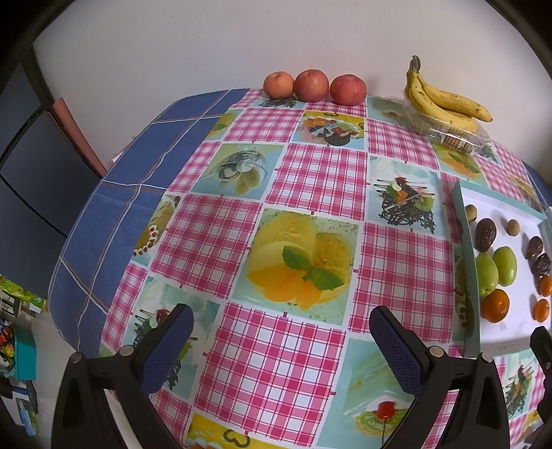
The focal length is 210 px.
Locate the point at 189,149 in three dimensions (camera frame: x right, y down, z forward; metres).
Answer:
(-0.172, -0.179, 0.352)

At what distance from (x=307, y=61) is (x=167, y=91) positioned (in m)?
0.476

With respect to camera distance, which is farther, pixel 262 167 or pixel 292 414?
pixel 262 167

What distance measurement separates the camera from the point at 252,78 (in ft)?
1.449

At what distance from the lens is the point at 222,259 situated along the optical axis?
9.26 inches

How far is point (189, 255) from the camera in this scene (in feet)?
0.799

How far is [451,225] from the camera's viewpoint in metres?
0.215

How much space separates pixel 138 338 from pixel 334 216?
0.284m

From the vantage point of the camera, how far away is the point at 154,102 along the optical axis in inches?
21.61

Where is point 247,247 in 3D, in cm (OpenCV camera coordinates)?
(-3.6, 0.5, 23.9)

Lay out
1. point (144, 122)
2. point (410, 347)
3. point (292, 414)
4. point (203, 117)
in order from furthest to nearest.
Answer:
point (144, 122), point (203, 117), point (292, 414), point (410, 347)

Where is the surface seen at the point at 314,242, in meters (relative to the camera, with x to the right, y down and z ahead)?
(0.038, 0.000, 0.231)

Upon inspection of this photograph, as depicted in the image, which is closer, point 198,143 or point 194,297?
point 194,297

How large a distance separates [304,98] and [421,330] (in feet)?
1.509

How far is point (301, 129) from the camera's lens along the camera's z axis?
1.065 feet

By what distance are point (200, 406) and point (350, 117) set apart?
0.493m

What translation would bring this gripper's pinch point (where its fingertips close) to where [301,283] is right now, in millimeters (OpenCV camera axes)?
(22, 6, 82)

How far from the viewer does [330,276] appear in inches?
8.32

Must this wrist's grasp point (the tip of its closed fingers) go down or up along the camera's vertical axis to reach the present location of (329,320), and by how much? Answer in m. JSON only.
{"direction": "down", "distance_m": 0.040}

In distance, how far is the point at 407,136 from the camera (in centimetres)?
30.0

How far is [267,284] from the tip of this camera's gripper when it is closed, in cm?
8.7

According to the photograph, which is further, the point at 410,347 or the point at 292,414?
the point at 292,414

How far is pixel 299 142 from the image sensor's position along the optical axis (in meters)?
0.311

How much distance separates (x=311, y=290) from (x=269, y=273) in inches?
1.85

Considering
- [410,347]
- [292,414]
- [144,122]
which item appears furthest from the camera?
[144,122]

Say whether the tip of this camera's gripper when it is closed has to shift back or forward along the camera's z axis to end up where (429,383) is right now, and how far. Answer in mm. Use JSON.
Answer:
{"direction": "back", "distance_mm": 86}
